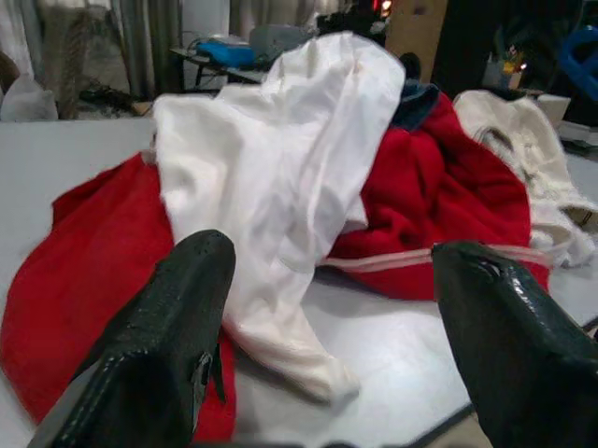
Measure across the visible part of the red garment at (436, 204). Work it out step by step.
Real size ~ 14.6 cm
Edge pixels: (370, 174), (528, 247)
Apparent size = sqrt((528 - 370)**2 + (247 - 174)**2) = 174 px
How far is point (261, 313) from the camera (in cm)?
21.7
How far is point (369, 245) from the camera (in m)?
0.301
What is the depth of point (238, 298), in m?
0.211
